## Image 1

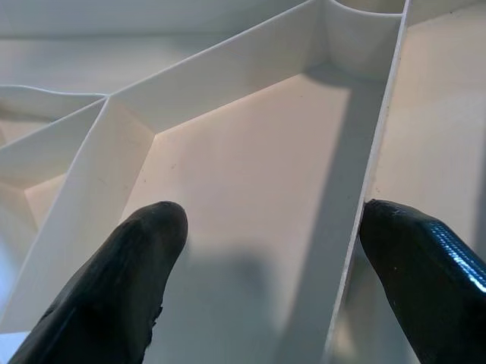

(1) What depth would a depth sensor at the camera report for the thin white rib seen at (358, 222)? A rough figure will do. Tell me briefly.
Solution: 92 mm or so.
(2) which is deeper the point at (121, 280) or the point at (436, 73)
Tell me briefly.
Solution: The point at (436, 73), I'd say.
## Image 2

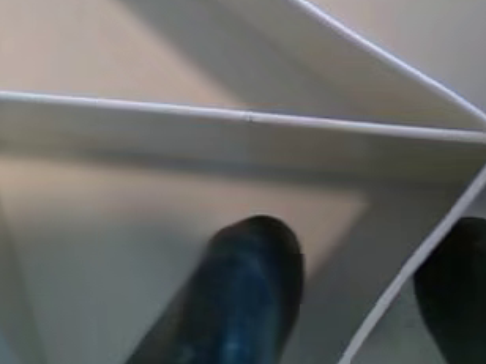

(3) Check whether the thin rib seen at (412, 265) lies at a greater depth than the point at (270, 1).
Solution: Nope.
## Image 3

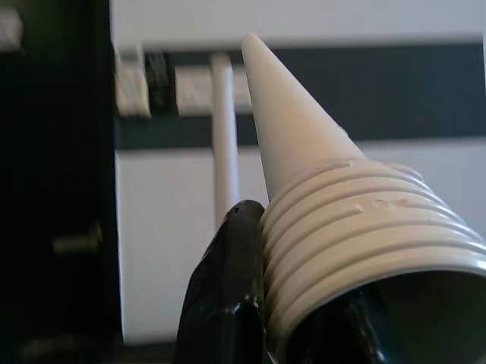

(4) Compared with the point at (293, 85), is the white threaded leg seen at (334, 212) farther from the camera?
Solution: Nope.
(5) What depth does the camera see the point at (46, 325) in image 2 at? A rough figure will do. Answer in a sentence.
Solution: The camera is 118 mm from the point at (46, 325) in image 2.
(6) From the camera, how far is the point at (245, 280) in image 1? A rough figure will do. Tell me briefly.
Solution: 112 mm, roughly.
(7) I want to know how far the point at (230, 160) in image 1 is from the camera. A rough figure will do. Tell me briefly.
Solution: 142 mm from the camera.
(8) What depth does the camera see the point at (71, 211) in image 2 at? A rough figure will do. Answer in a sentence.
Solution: The camera is 124 mm from the point at (71, 211) in image 2.
